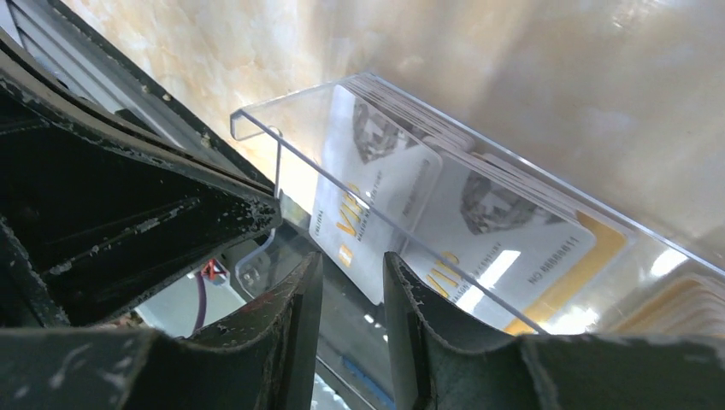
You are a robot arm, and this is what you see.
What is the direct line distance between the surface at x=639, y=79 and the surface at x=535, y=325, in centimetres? 8.3 centimeters
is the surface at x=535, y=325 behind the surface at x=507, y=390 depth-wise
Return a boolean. true
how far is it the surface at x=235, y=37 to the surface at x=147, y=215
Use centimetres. 11.4 centimeters
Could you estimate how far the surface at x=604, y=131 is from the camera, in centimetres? 10.8 centimeters
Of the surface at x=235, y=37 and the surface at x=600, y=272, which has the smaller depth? the surface at x=600, y=272
